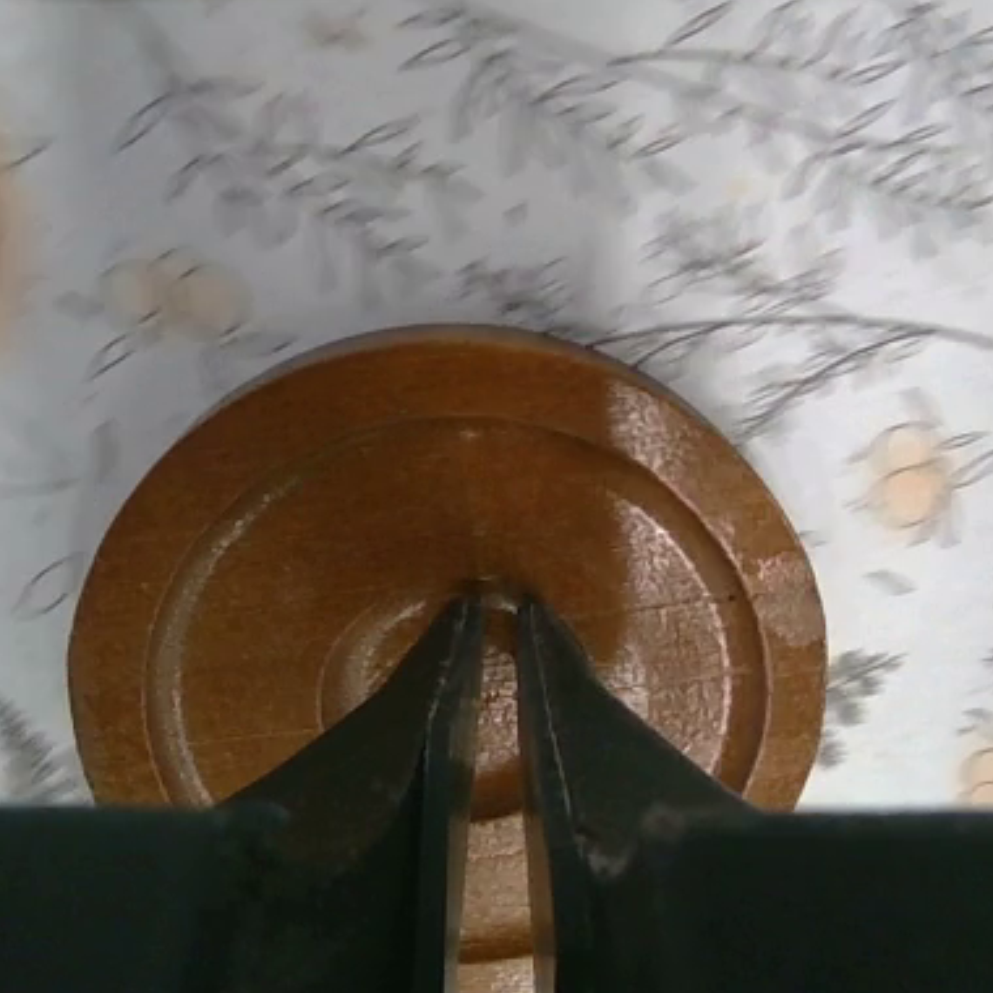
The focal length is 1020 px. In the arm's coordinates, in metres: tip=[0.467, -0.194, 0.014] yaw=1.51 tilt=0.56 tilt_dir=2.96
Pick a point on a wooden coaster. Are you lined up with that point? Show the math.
Wooden coaster: pixel (403, 466)
Going straight down, the gripper lands at: (490, 604)
Error right in the image ~ -0.012 m
Error up in the image ~ 0.024 m
Image right, in the arm's axes = (cos(yaw), sin(yaw)) = (cos(1.51), sin(1.51)) = (0.061, 0.998)
Image up, in the arm's axes = (-sin(yaw), cos(yaw)) = (-0.998, 0.061)
Move = error right * image right + error up * image up = -0.012 * (0.061, 0.998) + 0.024 * (-0.998, 0.061) = (-0.025, -0.011) m
New position = tip + move = (0.467, -0.194) + (-0.025, -0.011) = (0.442, -0.205) m
Length of the move = sqrt((-0.025)**2 + (-0.011)**2) = 0.027 m
Lined up (within 0.02 m)? 0.027 >= 0.02, so no
